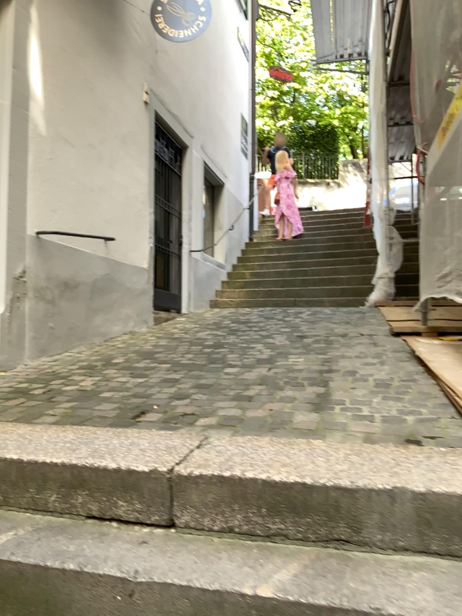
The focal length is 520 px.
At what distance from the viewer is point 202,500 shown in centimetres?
143

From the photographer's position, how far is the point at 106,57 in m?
4.44

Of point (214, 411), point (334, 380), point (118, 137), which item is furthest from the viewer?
point (118, 137)

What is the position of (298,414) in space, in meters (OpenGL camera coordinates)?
(0.26, -0.42, -2.01)

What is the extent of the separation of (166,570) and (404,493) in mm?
611

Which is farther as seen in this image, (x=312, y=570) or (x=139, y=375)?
(x=139, y=375)

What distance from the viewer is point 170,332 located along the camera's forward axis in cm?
462

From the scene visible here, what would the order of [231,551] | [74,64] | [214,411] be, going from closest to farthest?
[231,551]
[214,411]
[74,64]

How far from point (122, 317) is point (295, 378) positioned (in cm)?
243

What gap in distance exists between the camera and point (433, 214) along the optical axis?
3479 mm

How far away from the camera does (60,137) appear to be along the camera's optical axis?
12.4 feet

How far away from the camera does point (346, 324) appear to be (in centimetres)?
456

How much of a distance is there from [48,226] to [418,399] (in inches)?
107

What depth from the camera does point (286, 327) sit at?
4625 mm

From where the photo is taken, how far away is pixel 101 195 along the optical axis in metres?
4.33

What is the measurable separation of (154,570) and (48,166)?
122 inches

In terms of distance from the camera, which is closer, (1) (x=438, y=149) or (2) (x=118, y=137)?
(1) (x=438, y=149)

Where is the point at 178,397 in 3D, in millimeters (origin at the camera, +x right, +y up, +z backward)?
(-247, -416, -2369)

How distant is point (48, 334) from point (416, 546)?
9.66ft

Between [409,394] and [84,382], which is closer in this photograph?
[409,394]

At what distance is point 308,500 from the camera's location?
1353mm

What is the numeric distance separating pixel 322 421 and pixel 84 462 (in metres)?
0.85

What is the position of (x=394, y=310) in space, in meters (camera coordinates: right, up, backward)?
(1.57, -0.04, -4.99)
